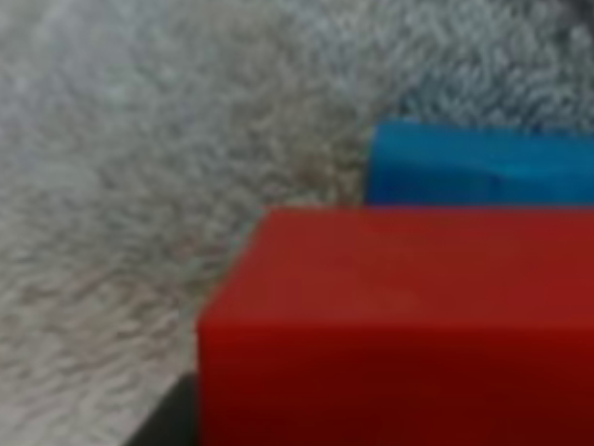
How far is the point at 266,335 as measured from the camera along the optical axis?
100 millimetres

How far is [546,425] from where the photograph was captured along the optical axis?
3.89 inches

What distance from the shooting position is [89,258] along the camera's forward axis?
193 mm

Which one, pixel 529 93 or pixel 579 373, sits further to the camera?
pixel 529 93

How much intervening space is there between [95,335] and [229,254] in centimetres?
2.6

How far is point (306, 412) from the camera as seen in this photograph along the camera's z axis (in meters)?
0.101

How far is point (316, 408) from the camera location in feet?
0.330

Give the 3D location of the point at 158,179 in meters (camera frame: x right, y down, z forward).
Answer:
(-0.022, -0.007, 0.189)

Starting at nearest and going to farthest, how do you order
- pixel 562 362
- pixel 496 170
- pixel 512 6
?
pixel 562 362, pixel 496 170, pixel 512 6

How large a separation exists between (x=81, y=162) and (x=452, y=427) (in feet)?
0.346

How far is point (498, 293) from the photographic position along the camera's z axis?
0.348 feet

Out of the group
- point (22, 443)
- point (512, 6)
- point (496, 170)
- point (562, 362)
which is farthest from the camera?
point (22, 443)

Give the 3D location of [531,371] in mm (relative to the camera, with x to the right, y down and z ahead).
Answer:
(20, 13, 98)

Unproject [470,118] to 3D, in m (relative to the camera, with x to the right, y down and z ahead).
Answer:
(0.027, -0.016, 0.181)

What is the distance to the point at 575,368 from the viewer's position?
98 mm

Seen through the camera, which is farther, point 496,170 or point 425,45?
point 425,45

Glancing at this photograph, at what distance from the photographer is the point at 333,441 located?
0.330 ft

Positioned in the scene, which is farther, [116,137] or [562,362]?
[116,137]

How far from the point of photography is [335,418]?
100mm

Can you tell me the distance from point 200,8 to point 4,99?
0.114ft

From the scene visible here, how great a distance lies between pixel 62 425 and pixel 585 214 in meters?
0.103
